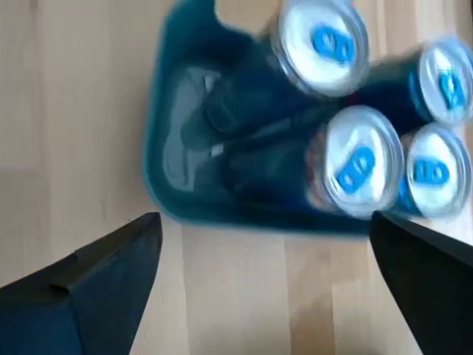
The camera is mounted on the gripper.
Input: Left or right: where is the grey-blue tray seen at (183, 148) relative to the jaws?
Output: Looks like left.
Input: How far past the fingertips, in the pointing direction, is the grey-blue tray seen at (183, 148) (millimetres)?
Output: 160 millimeters along the approach axis.
